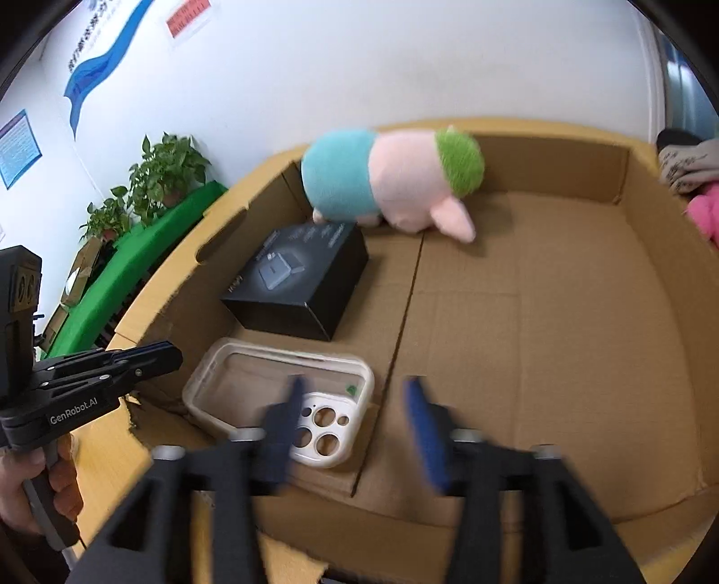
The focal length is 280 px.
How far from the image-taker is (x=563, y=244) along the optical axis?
0.20 m

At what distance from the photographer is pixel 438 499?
117 mm

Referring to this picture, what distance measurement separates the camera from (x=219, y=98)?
26.55 inches

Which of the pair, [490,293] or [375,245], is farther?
[375,245]

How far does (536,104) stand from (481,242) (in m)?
0.64

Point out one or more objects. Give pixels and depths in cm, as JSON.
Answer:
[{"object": "cardboard box", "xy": [562, 315], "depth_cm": 15.9}]

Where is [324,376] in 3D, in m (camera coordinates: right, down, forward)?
(-0.022, 0.048, 0.188)

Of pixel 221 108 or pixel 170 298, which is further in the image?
pixel 221 108

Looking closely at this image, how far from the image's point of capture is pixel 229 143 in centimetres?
83.5

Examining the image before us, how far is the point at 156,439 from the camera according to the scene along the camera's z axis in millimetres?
120

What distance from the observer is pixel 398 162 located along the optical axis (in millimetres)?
203

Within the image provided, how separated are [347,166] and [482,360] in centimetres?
19.6

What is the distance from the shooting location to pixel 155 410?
0.542 ft

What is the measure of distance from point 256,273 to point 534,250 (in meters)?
0.25

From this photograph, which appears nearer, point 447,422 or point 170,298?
point 447,422

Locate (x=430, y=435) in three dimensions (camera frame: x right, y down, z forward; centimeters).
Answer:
(2.5, 4.3, 8.2)

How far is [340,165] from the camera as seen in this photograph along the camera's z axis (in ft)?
0.74

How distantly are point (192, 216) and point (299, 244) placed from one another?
0.99 meters
